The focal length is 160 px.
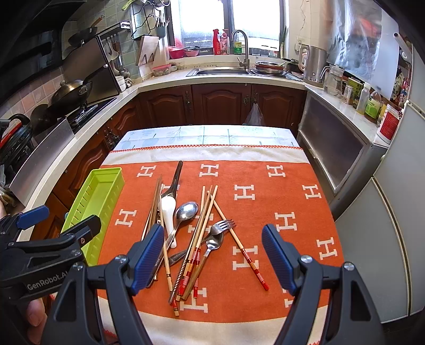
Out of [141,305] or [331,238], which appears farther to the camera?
[331,238]

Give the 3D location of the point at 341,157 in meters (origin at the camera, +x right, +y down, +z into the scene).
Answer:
(0.584, -0.118, 0.563)

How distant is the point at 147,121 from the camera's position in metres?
1.021

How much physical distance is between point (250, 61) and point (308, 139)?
86.1 cm

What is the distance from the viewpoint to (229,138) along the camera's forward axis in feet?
1.697

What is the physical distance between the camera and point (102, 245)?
0.904 feet

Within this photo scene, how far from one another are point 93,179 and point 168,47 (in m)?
1.361

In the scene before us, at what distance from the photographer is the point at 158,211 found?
32.5cm

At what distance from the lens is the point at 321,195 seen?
13.39 inches

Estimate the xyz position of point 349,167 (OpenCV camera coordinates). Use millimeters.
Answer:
(581, -66, 504)

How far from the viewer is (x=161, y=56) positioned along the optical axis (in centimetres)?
101.6

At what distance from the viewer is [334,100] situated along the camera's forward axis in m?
0.608

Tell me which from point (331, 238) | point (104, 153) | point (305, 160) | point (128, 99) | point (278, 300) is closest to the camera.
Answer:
point (278, 300)

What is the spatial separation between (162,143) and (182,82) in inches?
22.28

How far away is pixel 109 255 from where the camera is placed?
26.2 centimetres

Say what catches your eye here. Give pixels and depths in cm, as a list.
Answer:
- small steel spoon (214, 244): 27.7 cm
- white ceramic spoon (168, 209): 31.6 cm
- larger steel spoon (187, 211): 32.3 cm
- red-banded chopsticks (194, 260): 25.3 cm
- fork (222, 225): 29.1 cm
- dark handle (176, 176): 36.6 cm

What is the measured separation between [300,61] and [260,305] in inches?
52.44

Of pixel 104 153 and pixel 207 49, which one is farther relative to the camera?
pixel 207 49
